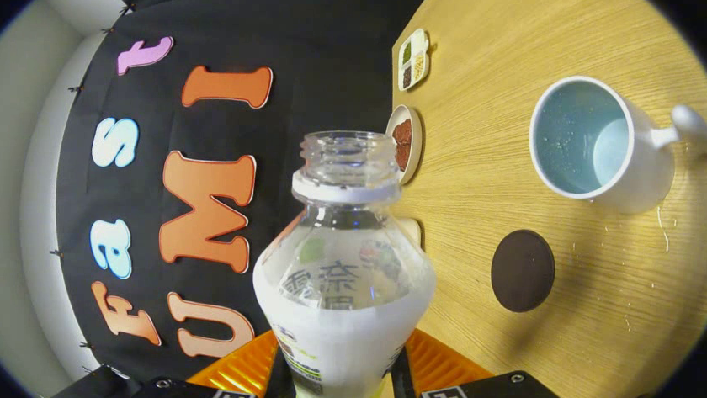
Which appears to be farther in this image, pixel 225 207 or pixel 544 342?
pixel 225 207

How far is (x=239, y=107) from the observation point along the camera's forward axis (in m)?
0.753

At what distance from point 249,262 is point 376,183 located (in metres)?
0.736

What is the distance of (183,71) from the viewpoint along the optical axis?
736mm

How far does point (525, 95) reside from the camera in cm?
29.8

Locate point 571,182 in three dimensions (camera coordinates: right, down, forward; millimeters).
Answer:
(157, -16, 151)

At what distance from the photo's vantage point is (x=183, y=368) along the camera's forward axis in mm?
668

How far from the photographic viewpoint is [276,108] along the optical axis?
768 mm

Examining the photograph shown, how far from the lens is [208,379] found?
0.236 ft

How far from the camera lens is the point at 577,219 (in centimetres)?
21.7

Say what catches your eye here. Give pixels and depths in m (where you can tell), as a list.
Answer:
- round dish (404, 143)
- wooden table (510, 65): 0.317 m
- white cup (594, 140)
- divided dish (413, 59): 0.638 m
- dark round coaster (523, 270): 0.291 m
- clear plastic bottle (343, 267)

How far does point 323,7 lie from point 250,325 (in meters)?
1.314

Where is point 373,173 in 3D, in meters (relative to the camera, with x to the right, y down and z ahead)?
(0.006, -0.008, 0.080)

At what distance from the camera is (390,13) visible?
0.849 metres

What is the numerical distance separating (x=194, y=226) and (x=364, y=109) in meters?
0.642

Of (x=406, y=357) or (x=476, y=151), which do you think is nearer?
(x=406, y=357)

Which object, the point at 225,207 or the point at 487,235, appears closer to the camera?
the point at 487,235

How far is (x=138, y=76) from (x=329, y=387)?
1.207m
